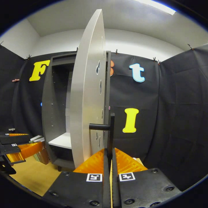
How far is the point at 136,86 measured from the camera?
1.004 meters

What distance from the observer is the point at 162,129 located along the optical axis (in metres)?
0.891

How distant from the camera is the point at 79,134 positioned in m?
0.085

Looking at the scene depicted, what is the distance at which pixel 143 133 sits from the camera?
0.988m

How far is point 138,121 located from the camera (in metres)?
0.989

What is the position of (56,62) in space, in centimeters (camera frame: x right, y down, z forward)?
(-16.1, -15.7, 25.3)

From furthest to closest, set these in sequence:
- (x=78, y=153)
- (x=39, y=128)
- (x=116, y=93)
(x=116, y=93), (x=39, y=128), (x=78, y=153)

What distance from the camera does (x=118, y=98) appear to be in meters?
0.975

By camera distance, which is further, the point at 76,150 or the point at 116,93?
the point at 116,93

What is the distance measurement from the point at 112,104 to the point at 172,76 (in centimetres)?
82.5

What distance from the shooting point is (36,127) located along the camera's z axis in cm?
56.8

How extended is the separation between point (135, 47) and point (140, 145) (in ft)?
5.049

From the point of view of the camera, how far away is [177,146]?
2.165 ft

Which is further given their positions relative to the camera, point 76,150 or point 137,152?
point 137,152

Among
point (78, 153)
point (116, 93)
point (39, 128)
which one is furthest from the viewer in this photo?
point (116, 93)

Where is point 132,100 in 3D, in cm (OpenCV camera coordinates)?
(31.5, -5.0, 99.2)

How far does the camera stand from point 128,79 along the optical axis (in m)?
1.000

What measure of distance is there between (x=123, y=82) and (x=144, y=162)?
123.4 centimetres

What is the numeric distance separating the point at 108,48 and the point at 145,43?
27.34 inches

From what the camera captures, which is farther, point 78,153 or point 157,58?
point 157,58

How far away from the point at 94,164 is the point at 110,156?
30 millimetres

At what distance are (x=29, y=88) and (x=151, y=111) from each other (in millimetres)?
1258

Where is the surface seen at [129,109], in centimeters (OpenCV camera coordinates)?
(27.9, 6.6, 98.5)
